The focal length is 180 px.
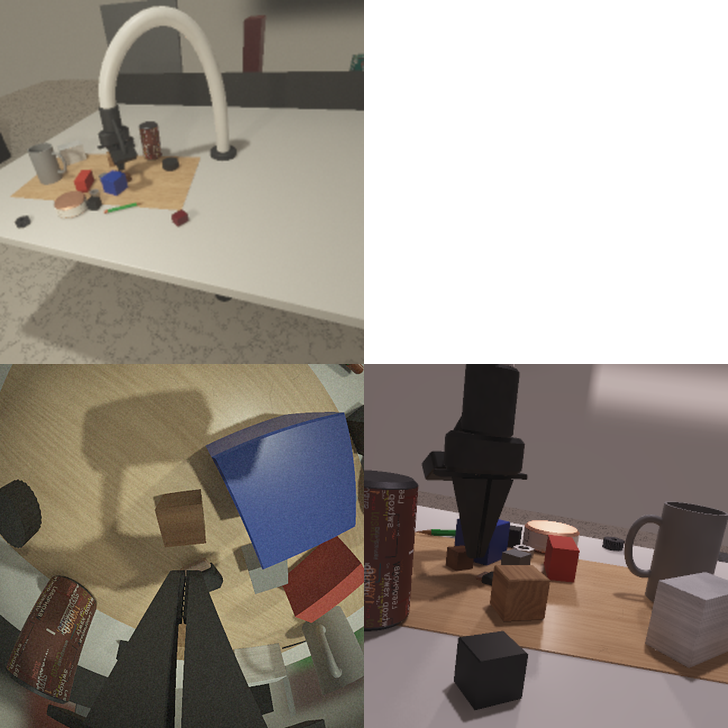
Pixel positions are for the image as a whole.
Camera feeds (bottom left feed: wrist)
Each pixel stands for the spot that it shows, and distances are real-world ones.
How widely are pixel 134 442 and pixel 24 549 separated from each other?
0.573ft

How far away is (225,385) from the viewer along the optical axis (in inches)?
2.52

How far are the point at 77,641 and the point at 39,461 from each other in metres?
0.156

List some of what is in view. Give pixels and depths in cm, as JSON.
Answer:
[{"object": "can", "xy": [53, 639], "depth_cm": 11.0}, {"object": "block", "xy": [181, 518], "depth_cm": 8.9}, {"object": "cube", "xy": [264, 575], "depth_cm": 10.6}, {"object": "plug", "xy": [208, 573], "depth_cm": 13.1}, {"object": "cap", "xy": [16, 513], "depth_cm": 9.2}]

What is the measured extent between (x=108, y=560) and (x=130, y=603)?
6.2 centimetres

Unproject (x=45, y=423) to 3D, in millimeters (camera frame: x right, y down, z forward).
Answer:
(-98, -82, 76)

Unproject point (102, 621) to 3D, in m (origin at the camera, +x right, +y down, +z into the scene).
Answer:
(-0.113, 0.104, 0.217)

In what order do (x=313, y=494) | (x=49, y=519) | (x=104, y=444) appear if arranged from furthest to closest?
1. (x=49, y=519)
2. (x=104, y=444)
3. (x=313, y=494)

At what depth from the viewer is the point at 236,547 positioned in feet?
0.413

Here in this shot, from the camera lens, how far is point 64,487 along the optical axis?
0.105 metres

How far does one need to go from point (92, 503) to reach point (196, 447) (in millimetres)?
78

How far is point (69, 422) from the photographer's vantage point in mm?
78

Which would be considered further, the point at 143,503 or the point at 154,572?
the point at 154,572

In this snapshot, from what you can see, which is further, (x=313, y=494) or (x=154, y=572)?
(x=154, y=572)

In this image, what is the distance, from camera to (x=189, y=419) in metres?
0.078

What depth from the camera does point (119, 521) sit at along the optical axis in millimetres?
120

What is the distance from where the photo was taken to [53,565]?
0.156m

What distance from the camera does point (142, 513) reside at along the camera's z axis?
0.378ft
